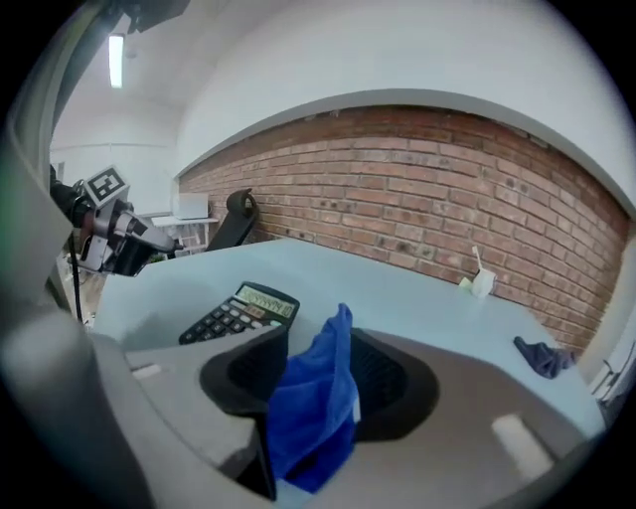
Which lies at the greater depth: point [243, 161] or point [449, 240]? point [243, 161]
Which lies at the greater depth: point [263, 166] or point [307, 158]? point [263, 166]
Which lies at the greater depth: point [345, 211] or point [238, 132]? point [238, 132]
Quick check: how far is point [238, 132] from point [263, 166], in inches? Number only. 13.1
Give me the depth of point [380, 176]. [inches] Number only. 22.1
